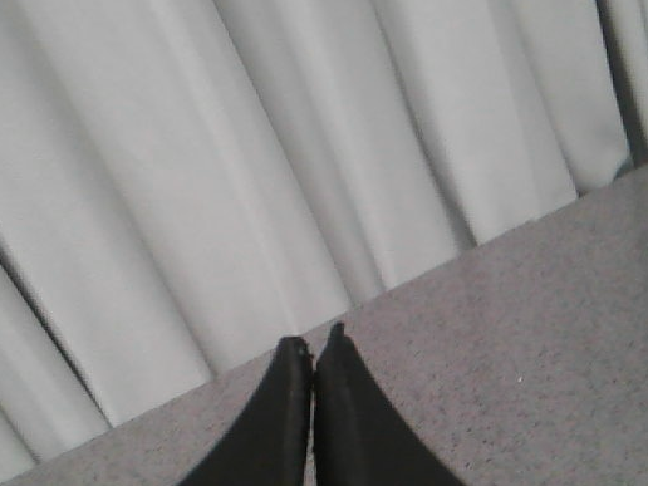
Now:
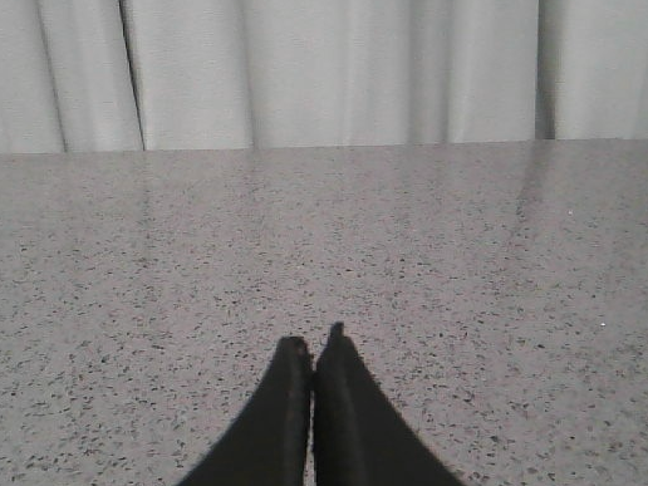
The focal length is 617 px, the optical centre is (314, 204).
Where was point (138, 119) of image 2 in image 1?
[95, 403]
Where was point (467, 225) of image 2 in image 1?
[440, 435]
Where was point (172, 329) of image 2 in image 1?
out of view
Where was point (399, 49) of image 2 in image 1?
[310, 238]
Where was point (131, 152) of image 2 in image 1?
[100, 437]
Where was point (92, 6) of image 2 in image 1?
[10, 336]
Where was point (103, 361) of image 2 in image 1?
out of view
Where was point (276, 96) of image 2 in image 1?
[215, 319]
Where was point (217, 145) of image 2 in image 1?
[178, 389]
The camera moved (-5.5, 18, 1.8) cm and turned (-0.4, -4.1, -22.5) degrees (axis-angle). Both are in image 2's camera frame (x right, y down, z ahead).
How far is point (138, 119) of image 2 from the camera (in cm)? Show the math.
Match in image 1: (95, 403)
Lens distortion: small
Without the rotation = (95, 403) rotated by (0.4, 4.1, 22.5) degrees = (86, 306)
Disparity in y = 306 − 119 = 187 px
Pixels from centre = 306 − 204 = 102 px
Depth = (focal length × move down − pixels from centre × move ahead) ÷ disparity = (617 × 18 − 102 × 1.8) ÷ 187 = (11106 − 183.6) ÷ 187 = 10922.4 ÷ 187 = 58.4 cm
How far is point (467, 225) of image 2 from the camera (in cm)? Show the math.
Match in image 1: (440, 435)
Lens distortion: small
Without the rotation = (440, 435) rotated by (0.4, 4.1, 22.5) degrees = (386, 472)
Disparity in y = 472 − 225 = 247 px
Pixels from centre = 472 − 204 = 268 px
Depth = (focal length × move down − pixels from centre × move ahead) ÷ disparity = (617 × 18 − 268 × 1.8) ÷ 247 = (11106 − 482.4) ÷ 247 = 10623.6 ÷ 247 = 43.0 cm
